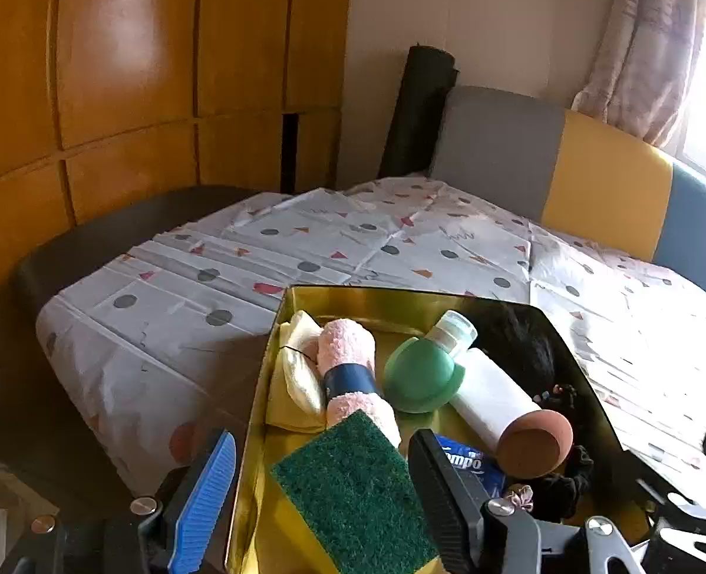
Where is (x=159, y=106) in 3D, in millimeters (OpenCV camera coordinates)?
(-459, -467, 729)

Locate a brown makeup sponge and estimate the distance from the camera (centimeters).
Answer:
[535,442], 20.5 centimeters

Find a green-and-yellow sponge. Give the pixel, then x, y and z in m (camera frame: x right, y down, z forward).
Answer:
(358,501), at (0.005, 0.116, 0.172)

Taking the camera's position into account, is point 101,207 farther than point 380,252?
Yes

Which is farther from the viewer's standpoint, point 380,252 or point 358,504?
point 380,252

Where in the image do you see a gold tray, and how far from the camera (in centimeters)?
(264, 375), 25.2 centimeters

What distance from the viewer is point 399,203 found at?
0.802 m

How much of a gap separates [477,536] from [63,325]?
470 millimetres

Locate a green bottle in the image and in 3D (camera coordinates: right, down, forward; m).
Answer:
(420, 375), at (0.054, 0.069, 0.279)

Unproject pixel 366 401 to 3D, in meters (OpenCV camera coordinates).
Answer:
(0.010, 0.080, 0.247)

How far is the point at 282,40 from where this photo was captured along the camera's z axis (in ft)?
3.272

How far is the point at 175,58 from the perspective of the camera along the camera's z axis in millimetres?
702

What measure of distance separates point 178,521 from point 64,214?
82.1 cm

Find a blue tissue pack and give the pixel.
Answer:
[467, 463]

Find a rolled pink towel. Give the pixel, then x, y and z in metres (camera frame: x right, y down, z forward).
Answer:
(349, 366), at (-0.002, 0.060, 0.272)

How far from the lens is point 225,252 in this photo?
0.507 metres

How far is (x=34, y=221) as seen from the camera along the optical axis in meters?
0.528

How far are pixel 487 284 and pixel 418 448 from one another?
443 millimetres

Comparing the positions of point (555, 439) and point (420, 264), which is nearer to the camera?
point (555, 439)

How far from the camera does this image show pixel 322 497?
17.4 cm

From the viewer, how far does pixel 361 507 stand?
0.558 feet

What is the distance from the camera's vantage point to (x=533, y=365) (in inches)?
11.94

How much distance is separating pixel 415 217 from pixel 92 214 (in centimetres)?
70.8
